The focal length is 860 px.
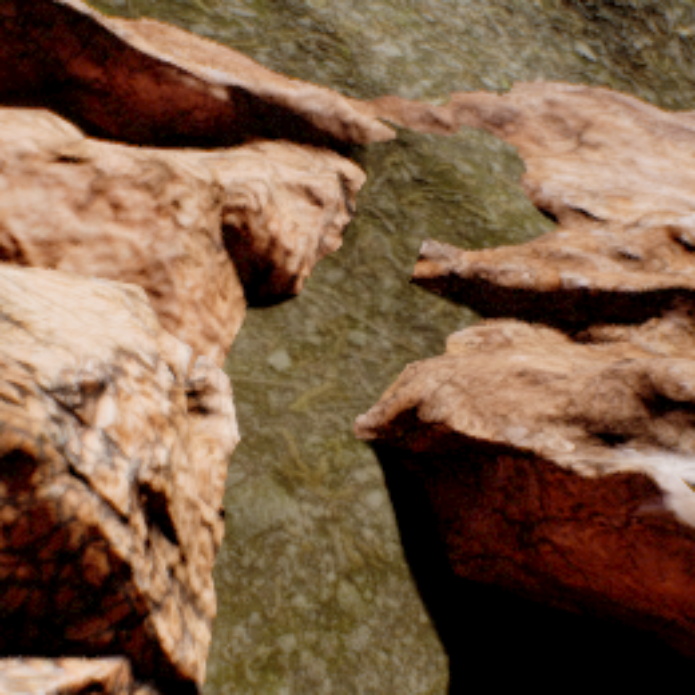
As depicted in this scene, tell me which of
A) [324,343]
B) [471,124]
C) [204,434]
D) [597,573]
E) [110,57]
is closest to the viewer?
[597,573]

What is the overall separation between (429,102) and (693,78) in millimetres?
22730

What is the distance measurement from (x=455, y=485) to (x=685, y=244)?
44.7 feet

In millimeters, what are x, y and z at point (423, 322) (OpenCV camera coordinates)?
(2390, -830, 26868)

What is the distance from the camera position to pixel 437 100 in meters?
35.4

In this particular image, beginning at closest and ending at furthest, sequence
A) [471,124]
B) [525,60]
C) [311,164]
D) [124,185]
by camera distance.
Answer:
[124,185]
[311,164]
[471,124]
[525,60]

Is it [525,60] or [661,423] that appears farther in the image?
[525,60]

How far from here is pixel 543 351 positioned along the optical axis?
85.2ft

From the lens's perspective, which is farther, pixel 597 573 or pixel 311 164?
pixel 311 164

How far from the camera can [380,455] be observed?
75.4ft

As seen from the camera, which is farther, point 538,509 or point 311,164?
point 311,164

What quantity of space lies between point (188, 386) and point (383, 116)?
617 inches

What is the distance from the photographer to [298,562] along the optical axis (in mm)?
19960

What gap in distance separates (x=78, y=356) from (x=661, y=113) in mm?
35912

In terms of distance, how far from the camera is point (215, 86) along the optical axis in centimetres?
2763

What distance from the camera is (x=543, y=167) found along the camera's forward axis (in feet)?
115

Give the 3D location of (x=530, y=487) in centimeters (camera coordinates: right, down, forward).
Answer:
(435, 331, 2035)

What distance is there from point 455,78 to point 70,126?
60.4 ft

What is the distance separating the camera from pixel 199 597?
59.5ft

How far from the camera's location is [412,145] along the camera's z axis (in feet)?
105

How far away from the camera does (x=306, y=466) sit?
21.9 m

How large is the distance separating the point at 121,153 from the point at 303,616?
42.8 ft

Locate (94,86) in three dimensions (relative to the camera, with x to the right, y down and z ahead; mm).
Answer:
(-8083, -8368, 27271)
